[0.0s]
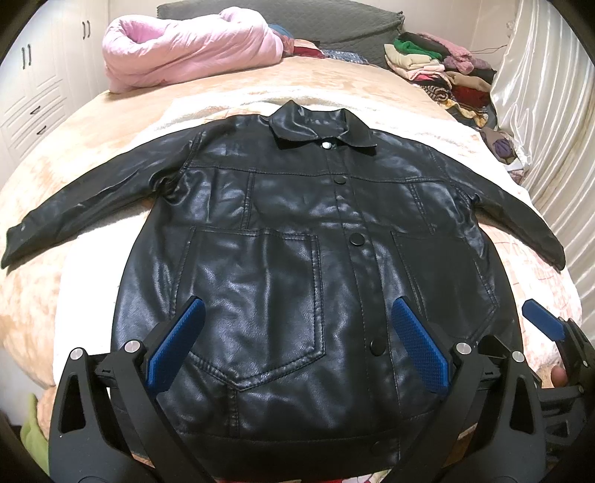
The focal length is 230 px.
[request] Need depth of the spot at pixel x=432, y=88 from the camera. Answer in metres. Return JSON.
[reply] {"value_m": 1.16}
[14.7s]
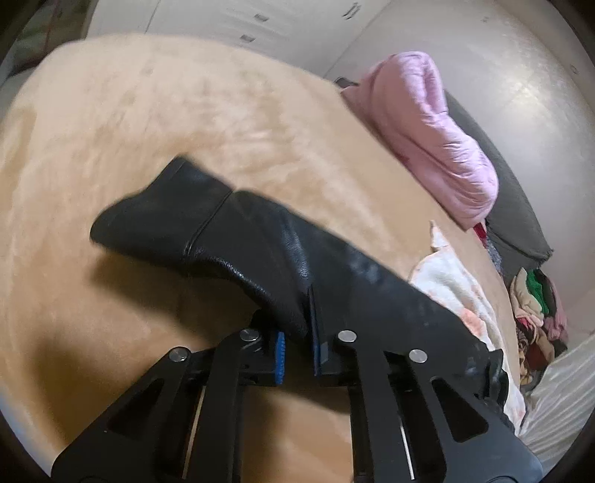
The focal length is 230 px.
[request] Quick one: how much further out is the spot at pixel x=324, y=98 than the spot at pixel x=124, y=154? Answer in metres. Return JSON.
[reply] {"value_m": 0.50}
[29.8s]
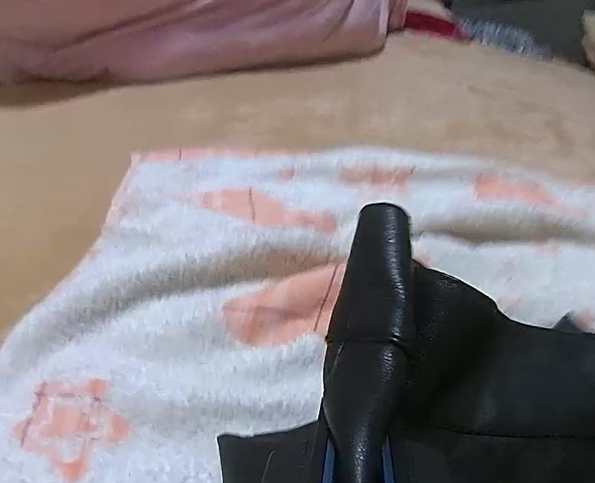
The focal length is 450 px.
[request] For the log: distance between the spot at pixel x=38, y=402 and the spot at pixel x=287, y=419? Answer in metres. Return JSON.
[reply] {"value_m": 0.14}
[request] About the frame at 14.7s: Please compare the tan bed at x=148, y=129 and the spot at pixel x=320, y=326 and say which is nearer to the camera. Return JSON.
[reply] {"value": "spot at pixel x=320, y=326"}
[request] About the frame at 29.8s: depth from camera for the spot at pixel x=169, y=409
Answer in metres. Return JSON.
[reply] {"value_m": 0.21}
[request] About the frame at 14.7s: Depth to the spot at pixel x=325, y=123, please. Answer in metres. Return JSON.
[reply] {"value_m": 0.47}
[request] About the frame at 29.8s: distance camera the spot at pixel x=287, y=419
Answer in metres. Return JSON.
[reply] {"value_m": 0.21}
